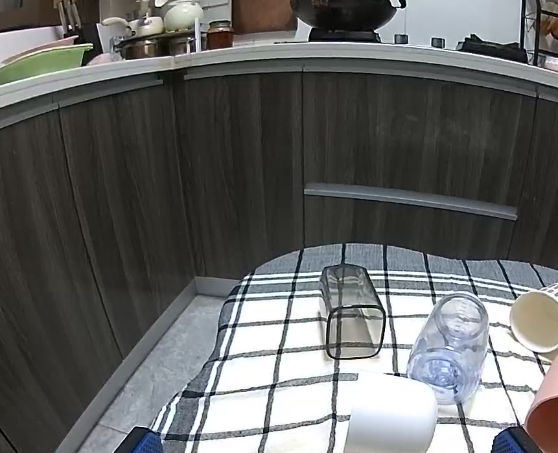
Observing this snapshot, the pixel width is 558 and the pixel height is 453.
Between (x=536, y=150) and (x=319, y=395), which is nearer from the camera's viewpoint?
(x=319, y=395)

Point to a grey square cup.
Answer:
(350, 310)

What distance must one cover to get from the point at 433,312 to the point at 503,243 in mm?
777

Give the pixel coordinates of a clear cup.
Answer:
(450,348)

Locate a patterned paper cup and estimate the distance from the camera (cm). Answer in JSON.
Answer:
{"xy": [543, 315], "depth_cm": 36.8}

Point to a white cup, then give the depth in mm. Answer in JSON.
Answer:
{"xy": [389, 419], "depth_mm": 248}

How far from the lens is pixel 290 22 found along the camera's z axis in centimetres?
145.7

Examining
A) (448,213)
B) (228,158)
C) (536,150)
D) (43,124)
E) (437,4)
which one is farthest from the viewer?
(437,4)

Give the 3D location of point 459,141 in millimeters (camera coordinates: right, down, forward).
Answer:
(451, -237, 938)

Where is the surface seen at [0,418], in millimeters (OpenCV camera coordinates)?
(-552, 319, 559)

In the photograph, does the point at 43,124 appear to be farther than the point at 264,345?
Yes

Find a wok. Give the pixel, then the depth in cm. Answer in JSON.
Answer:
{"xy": [348, 1], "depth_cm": 103.2}

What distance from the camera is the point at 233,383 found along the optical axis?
0.365 metres

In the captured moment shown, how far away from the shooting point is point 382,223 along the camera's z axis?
109.2cm

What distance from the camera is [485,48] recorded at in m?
0.988

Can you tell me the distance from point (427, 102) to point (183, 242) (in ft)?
2.781

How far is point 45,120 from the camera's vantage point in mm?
685

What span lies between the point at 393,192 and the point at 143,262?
0.710m

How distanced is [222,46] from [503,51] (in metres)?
0.998

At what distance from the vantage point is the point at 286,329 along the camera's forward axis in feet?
1.449

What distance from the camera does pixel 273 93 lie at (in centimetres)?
104.6

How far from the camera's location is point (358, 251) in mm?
617
